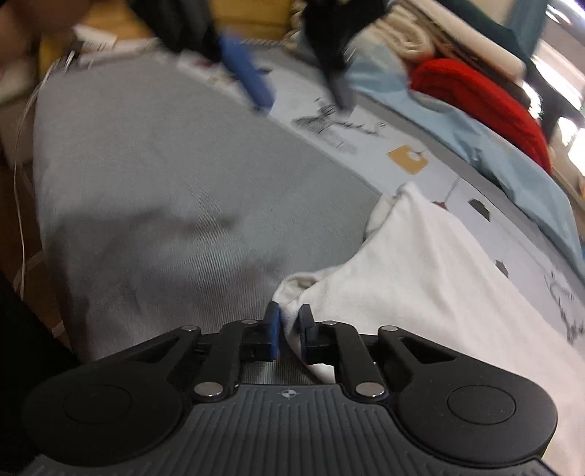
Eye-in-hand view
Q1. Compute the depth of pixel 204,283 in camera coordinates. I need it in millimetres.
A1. about 185 millimetres

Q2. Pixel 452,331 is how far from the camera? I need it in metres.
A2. about 0.168 metres

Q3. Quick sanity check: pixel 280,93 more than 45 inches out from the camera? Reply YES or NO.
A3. NO

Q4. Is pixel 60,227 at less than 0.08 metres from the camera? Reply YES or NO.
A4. NO

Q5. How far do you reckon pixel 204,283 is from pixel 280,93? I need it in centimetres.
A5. about 47.0 centimetres

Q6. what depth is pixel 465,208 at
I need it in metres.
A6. about 0.401 metres

